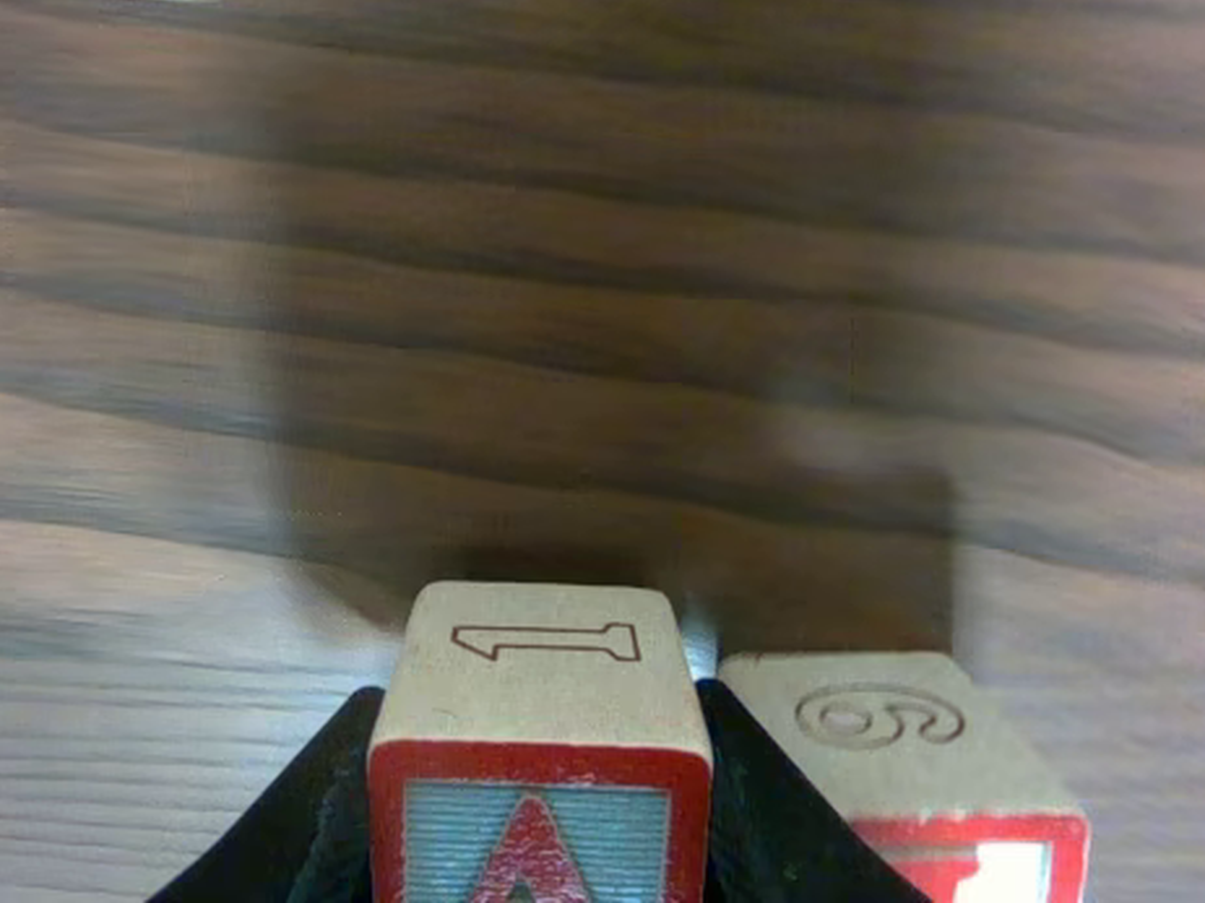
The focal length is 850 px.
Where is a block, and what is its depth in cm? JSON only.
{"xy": [542, 750], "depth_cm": 7.2}
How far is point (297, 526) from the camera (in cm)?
10.6
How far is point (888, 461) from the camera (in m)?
0.10
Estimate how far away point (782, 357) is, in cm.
9.8
